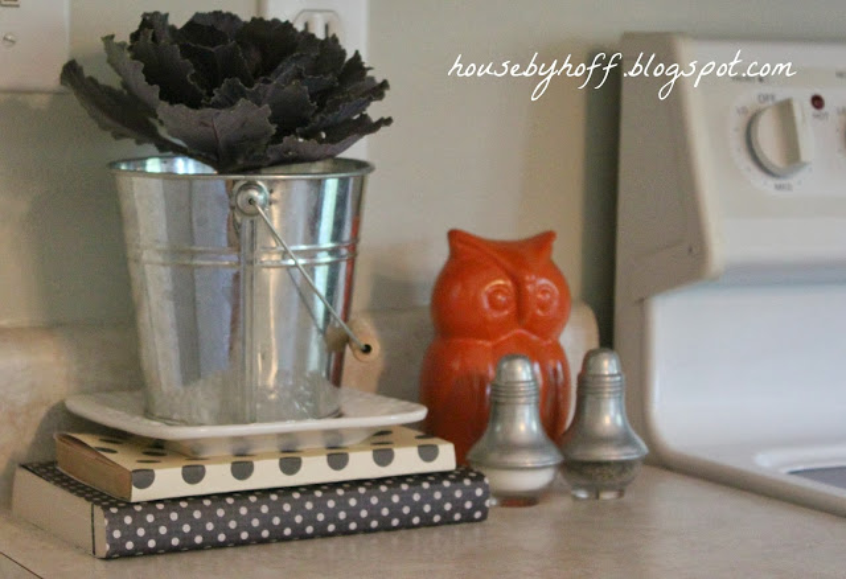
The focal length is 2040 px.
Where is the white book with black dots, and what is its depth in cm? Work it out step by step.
Location: (242, 473)
Opposite edges: (60, 465), (452, 458)
Span in the image = √((452 − 60)² + (465 − 458)²) = 392 px
Real span ≈ 20.5 cm
Depth = focal length × real span / span in the image = 2040 × 20.5 / 392 = 106.7 cm
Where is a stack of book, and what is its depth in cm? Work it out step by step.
Location: (242, 493)
Opposite edges: (12, 501), (484, 485)
Span in the image = √((484 − 12)² + (501 − 485)²) = 472 px
Real span ≈ 24.5 cm
Depth = focal length × real span / span in the image = 2040 × 24.5 / 472 = 105.9 cm
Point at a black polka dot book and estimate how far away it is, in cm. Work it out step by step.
Location: (242, 510)
Opposite edges: (16, 514), (484, 502)
Span in the image = √((484 − 16)² + (514 − 502)²) = 468 px
Real span ≈ 24.2 cm
Depth = focal length × real span / span in the image = 2040 × 24.2 / 468 = 105.5 cm
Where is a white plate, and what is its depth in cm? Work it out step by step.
Location: (250, 435)
Opposite edges: (68, 409), (424, 417)
Span in the image = √((424 − 68)² + (417 − 409)²) = 356 px
Real span ≈ 19.1 cm
Depth = focal length × real span / span in the image = 2040 × 19.1 / 356 = 109.4 cm
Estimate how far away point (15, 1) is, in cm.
112.0
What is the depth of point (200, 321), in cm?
107.7
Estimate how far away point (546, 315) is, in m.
1.188
